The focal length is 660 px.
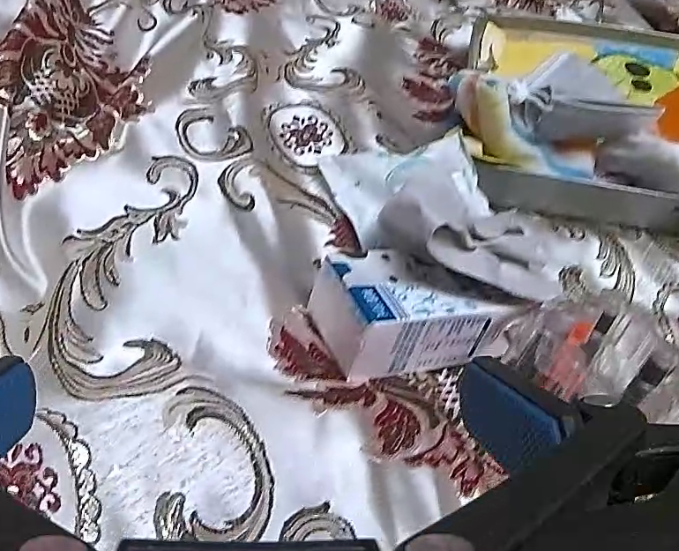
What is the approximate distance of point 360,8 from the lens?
0.661 metres

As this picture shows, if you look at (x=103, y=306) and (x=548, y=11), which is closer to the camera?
(x=103, y=306)

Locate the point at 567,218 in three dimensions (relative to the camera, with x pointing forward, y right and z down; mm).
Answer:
(453, 164, -38)

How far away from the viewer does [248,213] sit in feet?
1.218

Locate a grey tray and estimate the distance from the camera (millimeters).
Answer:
[675,208], 417 millimeters

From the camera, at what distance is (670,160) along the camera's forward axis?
412 mm

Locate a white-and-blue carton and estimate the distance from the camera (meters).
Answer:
(409, 314), 0.311 meters

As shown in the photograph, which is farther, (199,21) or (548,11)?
(548,11)

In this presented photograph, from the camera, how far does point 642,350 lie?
0.302 metres

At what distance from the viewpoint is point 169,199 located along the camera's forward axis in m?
0.365

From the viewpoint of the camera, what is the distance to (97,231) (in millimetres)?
332

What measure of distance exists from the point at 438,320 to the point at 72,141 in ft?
0.780

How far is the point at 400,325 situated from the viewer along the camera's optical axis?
0.307m

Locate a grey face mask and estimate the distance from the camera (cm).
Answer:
[573,103], 41.7 cm

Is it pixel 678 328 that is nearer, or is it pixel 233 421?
pixel 233 421

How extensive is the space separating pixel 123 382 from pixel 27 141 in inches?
6.81

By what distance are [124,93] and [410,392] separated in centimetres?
26.7

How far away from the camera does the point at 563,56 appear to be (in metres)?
0.462

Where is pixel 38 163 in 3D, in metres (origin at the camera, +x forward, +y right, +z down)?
(0.353, -0.175, -0.063)

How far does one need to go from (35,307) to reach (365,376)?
162 mm
